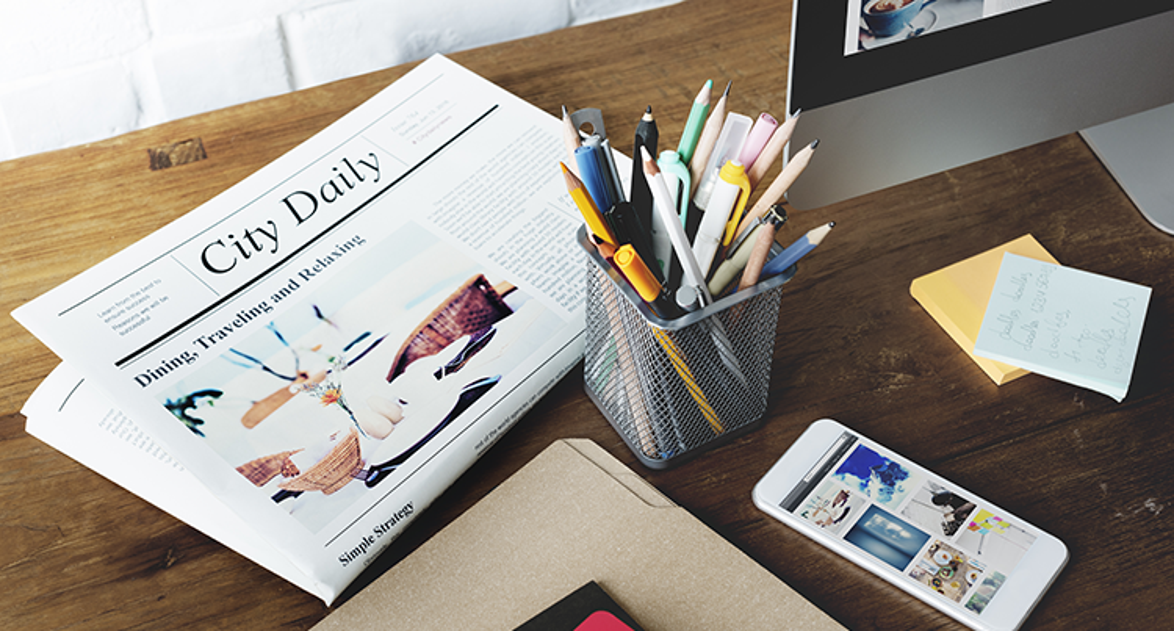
Comparing how far the mesh pencil holder and the handwritten note are from the camera, the nearer is the mesh pencil holder.
From the viewpoint of this photo, the folded newspaper at pixel (329, 329) is 0.536 meters away.
The distance from the folded newspaper at pixel (329, 329) to the handwritten note at pixel (1065, 324) is 0.378 meters.
Pixel (83, 298) has a depth from the camera of 0.535 meters.
The image puts pixel (1052, 32) at a depth of 0.541 meters.
The 3D distance between pixel (83, 298) and the mesh pencil holder at pixel (677, 364) comes to 0.305 meters.
